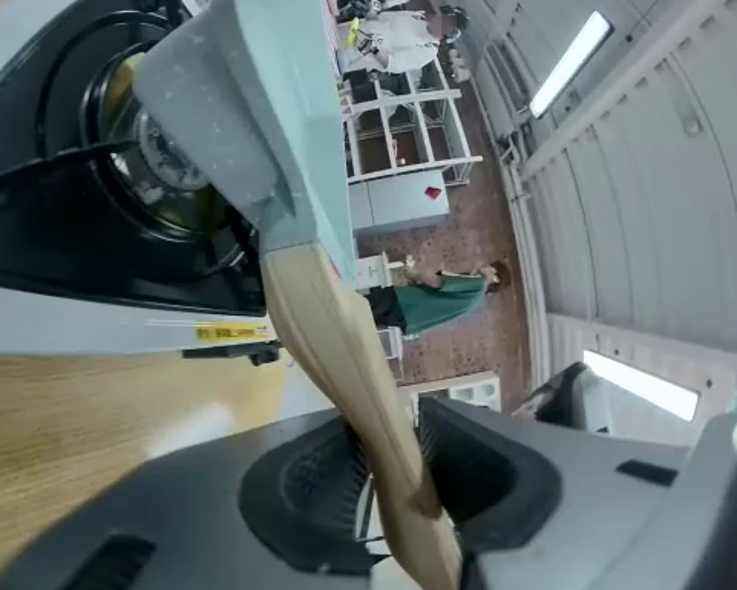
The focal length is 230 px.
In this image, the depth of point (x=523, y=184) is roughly 261 centimetres.
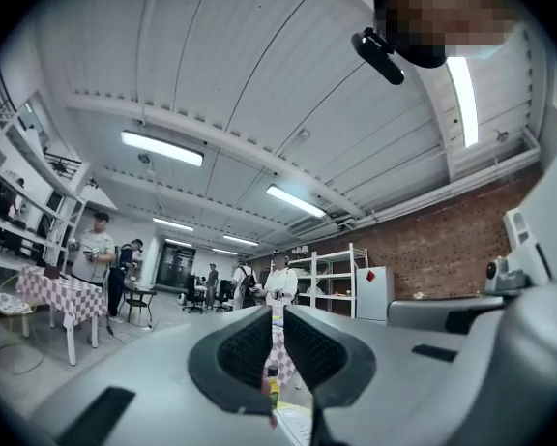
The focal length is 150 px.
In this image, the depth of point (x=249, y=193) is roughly 288 centimetres.
